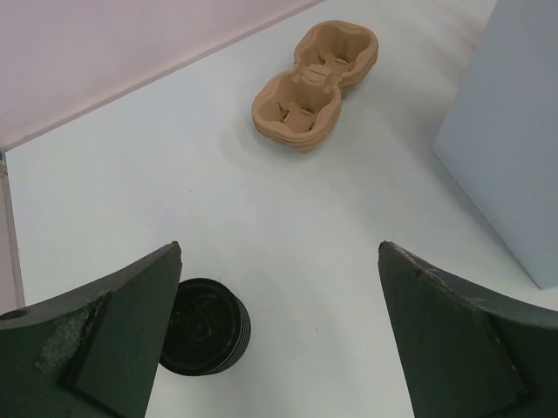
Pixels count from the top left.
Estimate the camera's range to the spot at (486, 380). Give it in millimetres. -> Looking through the camera, the spot at (486, 380) is about 72mm away.
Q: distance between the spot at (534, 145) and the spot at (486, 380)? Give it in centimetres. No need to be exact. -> The distance separating the spot at (534, 145) and the spot at (486, 380) is roughly 29cm.
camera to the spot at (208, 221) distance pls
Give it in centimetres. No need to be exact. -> Seen from the camera, the spot at (208, 221) lies at a depth of 45cm.
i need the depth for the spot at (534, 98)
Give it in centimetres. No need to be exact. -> Along the camera's viewing axis, the spot at (534, 98) is 27cm out.
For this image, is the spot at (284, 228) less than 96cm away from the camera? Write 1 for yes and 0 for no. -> 1
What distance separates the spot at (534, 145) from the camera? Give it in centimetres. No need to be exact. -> The camera sees the spot at (534, 145) at a depth of 29cm.
